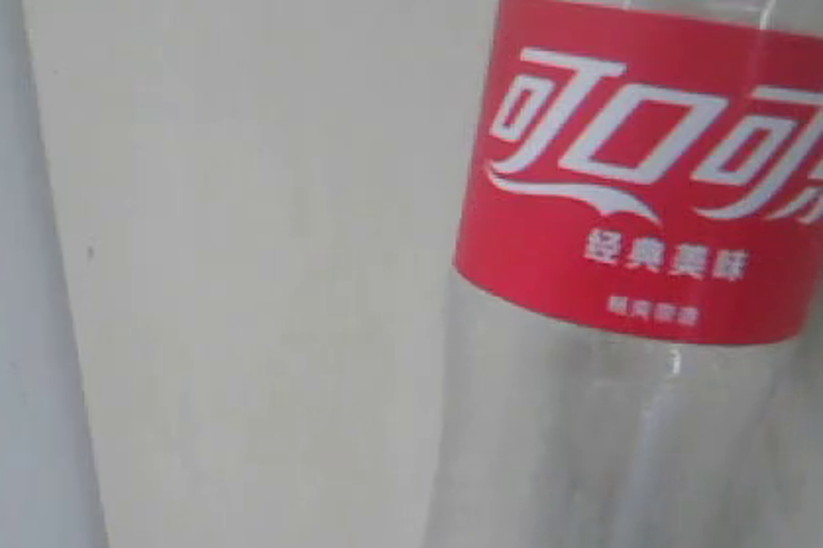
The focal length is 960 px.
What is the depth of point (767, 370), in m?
0.190
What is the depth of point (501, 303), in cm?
15.4
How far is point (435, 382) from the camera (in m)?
0.237
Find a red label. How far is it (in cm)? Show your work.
Location: (664, 162)
Edges: (642, 335), (694, 19)
Apparent size = √((694 − 642)² + (335 − 19)²) = 320 px
Physical size ≈ 4.4 cm
Depth = focal length × physical size ÷ apparent size = 960 × 4.4 ÷ 320 = 13.2 cm
